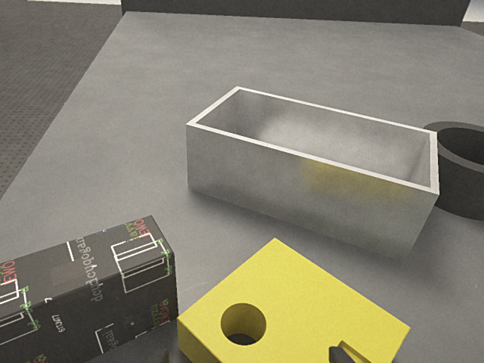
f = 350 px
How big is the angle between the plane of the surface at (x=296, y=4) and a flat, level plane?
90°
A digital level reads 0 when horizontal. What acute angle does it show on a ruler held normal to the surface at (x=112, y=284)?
0°
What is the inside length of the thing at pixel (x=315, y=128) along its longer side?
18 centimeters
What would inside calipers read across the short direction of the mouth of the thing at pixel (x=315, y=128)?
9 centimeters
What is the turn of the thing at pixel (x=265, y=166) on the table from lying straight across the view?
24°
